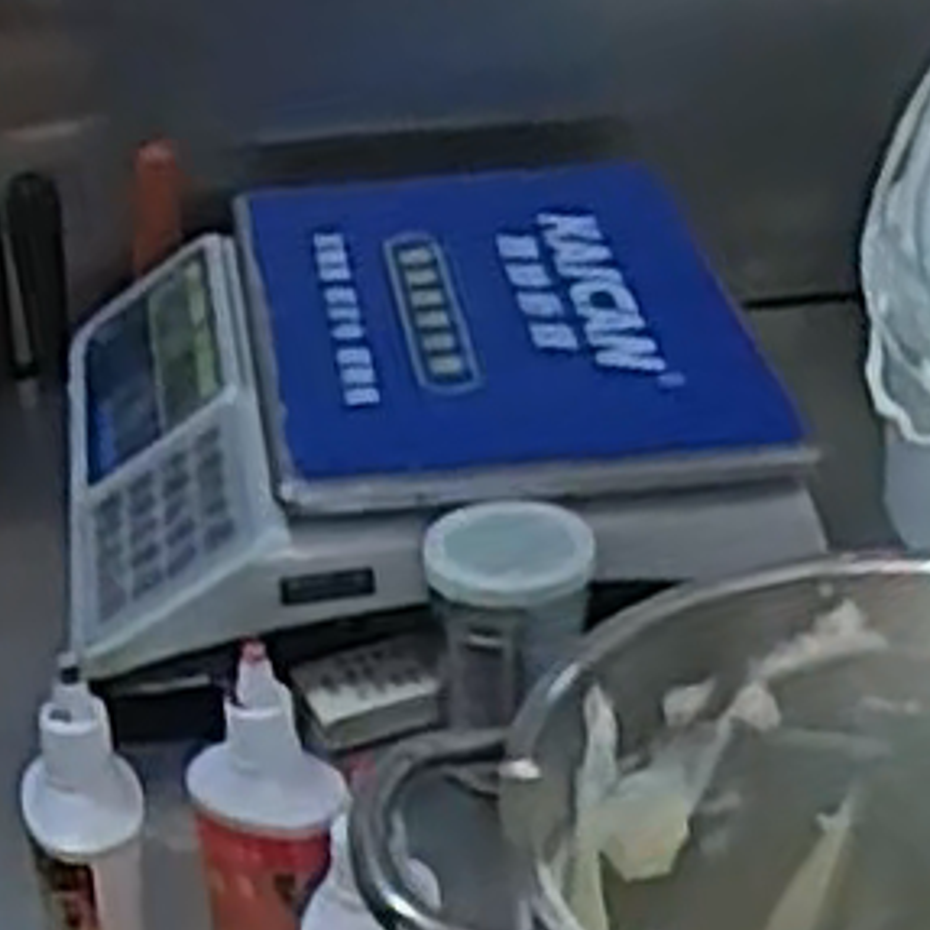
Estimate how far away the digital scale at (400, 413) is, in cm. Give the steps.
Opposite edges: (68, 576), (818, 451)
Physical size ≈ 36.3 cm
Apparent size = √((818 - 68)² + (576 - 451)²) = 760 px
Focal length ≈ 2130 px
Distance = focal length × physical size / apparent size = 2130 × 36.3 / 760 = 101.7 cm
